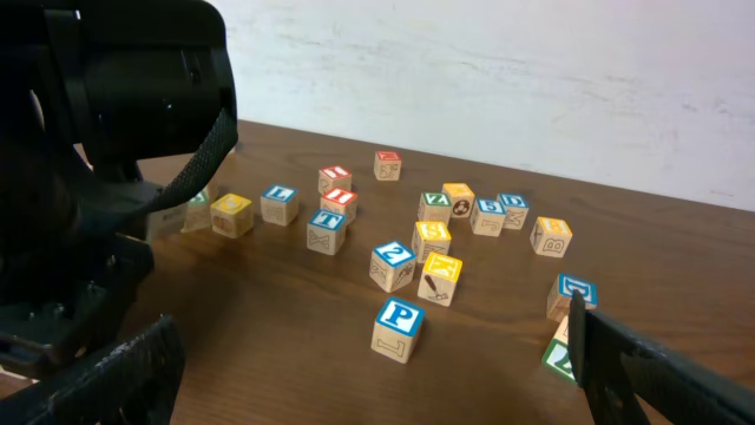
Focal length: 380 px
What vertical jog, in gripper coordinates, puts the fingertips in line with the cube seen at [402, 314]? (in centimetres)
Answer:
Down: 11.3 cm.
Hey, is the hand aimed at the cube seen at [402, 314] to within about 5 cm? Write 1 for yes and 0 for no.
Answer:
0
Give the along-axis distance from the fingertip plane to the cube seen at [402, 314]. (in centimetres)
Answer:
15.1 cm.
